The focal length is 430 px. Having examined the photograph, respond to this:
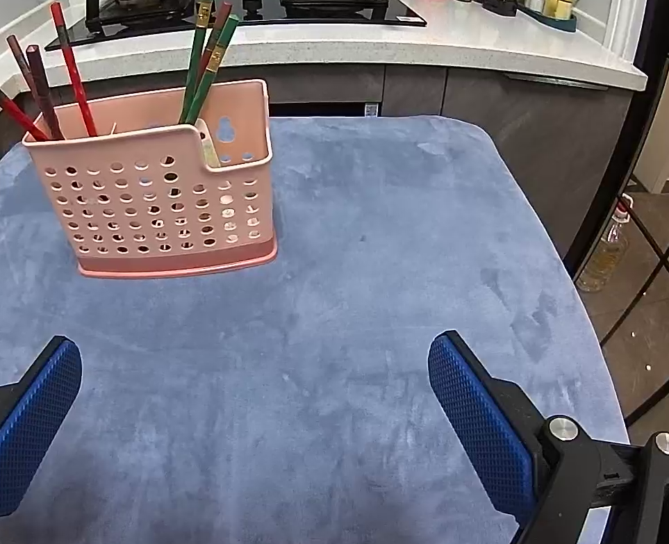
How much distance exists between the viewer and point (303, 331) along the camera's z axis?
0.332 meters

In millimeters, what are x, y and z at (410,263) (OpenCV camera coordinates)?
(68, -7, 385)

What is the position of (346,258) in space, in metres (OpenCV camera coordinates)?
(0.011, -0.012, 0.385)

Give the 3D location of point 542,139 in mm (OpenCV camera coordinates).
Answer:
(465, -268, 829)

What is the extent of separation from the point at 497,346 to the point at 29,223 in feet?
1.574

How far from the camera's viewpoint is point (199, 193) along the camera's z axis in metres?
0.301

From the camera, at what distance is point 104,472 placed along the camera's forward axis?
23.9 cm

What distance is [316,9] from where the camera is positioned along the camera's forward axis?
2.427 ft

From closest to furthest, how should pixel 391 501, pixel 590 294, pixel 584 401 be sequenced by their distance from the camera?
pixel 391 501 → pixel 584 401 → pixel 590 294

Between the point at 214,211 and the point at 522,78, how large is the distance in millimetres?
683

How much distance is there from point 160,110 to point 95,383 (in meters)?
0.221

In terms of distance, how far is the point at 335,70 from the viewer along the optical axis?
0.672 m

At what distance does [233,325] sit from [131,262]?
0.106 meters

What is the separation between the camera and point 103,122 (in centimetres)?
29.6

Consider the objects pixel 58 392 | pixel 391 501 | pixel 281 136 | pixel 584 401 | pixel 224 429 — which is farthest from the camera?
pixel 281 136

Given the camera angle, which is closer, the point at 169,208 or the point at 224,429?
the point at 224,429

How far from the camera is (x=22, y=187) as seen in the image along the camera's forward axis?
42.1cm

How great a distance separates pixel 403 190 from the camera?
1.478ft

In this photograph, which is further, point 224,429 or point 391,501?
point 224,429

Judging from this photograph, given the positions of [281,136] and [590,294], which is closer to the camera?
[281,136]

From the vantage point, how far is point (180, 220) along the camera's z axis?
319mm

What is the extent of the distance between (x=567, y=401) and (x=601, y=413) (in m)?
0.036

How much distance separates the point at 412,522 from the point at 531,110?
31.33 inches
